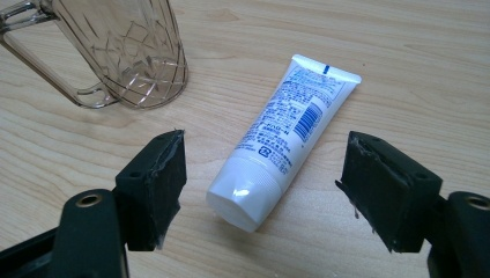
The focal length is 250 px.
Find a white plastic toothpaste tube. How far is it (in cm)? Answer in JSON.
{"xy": [249, 187], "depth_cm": 13.1}
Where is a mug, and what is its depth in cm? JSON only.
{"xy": [121, 31], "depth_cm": 15.4}
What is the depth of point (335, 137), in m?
0.189
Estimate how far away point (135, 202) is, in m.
0.069
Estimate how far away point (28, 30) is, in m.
0.292
